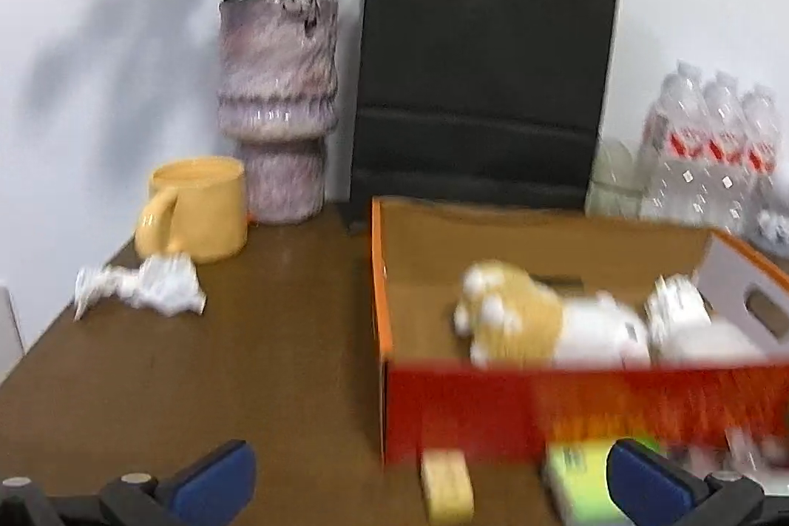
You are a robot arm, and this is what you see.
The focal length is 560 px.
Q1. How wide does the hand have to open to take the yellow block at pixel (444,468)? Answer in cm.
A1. 2.3

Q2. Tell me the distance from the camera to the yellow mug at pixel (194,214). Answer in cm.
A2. 45.8

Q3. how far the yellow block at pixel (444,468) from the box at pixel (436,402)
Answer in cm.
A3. 3.9

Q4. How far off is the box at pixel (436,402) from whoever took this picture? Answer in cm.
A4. 25.9

